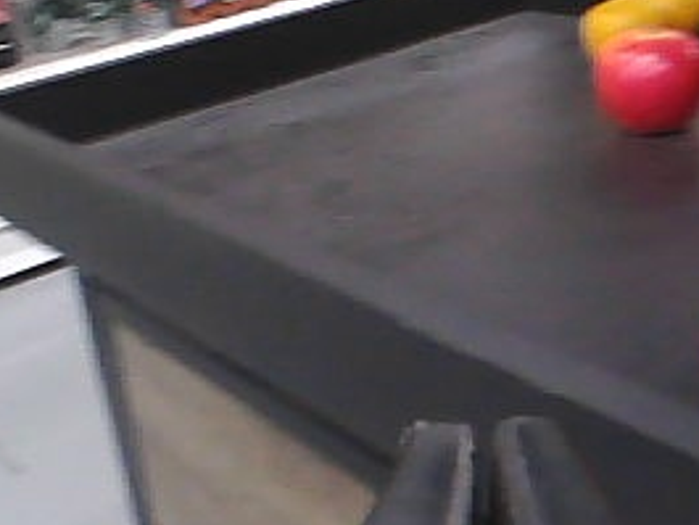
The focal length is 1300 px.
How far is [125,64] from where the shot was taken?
1364 mm

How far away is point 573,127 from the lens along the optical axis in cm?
115.1

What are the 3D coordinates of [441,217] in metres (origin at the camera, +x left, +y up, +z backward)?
(-0.070, 0.034, -1.001)

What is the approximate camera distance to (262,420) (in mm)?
1075

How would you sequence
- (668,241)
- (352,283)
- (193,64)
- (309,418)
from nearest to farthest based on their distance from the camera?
(352,283) < (668,241) < (309,418) < (193,64)

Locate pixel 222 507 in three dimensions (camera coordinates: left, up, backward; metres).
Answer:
(0.115, -0.225, -1.231)

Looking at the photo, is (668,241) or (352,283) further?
(668,241)

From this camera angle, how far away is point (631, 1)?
1287mm

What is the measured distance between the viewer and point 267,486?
1.12 metres

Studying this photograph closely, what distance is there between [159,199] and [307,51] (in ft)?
2.01

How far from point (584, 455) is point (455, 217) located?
17.44 inches

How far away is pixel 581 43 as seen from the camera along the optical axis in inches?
55.94

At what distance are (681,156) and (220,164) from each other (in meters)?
0.43

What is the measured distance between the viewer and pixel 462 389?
2.107ft

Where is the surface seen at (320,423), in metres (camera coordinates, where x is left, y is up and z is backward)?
(0.021, -0.117, -0.960)

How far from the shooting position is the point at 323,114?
132.3cm

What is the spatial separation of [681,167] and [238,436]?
435mm

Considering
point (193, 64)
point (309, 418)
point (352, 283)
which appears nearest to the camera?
point (352, 283)

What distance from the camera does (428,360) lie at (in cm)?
66.1

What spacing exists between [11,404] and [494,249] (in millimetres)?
1712

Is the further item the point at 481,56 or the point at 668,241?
the point at 481,56

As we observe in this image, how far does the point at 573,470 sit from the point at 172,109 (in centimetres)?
134.8
